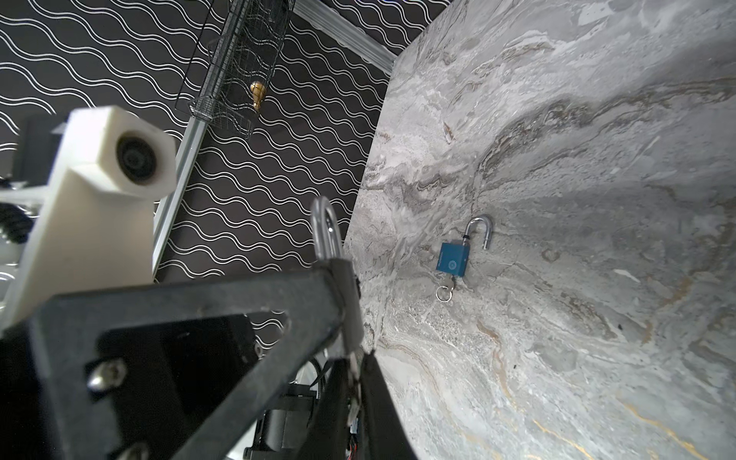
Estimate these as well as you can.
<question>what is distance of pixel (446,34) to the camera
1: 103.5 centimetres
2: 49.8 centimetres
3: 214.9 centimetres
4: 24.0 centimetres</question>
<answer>2</answer>
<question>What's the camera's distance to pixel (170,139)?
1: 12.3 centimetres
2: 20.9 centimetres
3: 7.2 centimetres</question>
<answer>1</answer>
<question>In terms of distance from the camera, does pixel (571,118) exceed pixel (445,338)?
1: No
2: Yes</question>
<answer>1</answer>
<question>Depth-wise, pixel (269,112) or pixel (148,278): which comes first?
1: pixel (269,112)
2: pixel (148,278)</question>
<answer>2</answer>
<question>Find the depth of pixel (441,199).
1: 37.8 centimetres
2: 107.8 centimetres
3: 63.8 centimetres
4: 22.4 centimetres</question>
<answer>1</answer>
